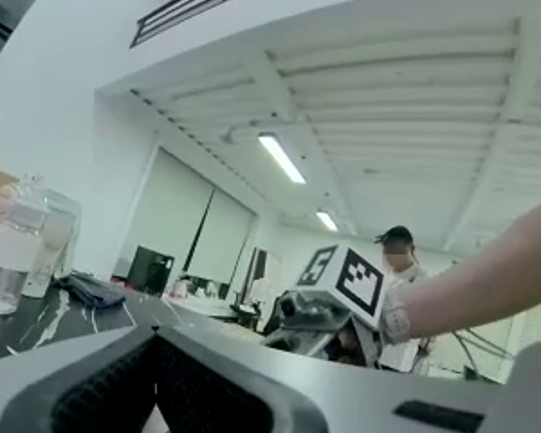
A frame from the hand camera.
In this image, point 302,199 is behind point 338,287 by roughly 5.36 meters.
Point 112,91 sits 2.58 meters from the camera.
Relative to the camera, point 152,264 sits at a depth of 3.28 meters.
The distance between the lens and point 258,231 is 6.03 meters.
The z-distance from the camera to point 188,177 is 4.35 meters.
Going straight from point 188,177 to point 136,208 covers 1.16 meters.
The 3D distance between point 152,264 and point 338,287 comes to 3.43 meters.
